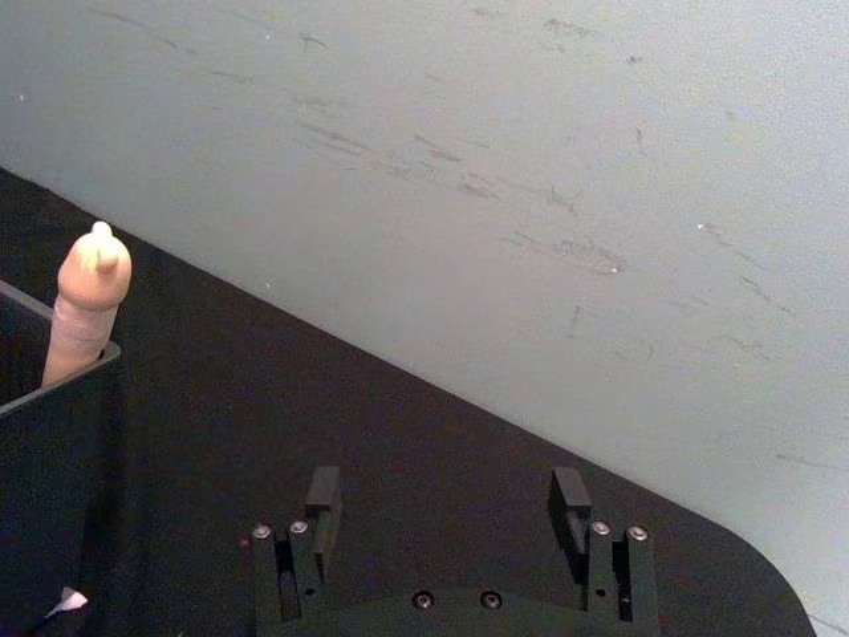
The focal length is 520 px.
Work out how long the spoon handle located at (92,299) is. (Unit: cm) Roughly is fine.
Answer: 4 cm
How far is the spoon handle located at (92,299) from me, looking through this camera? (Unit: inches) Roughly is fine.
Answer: 6 in
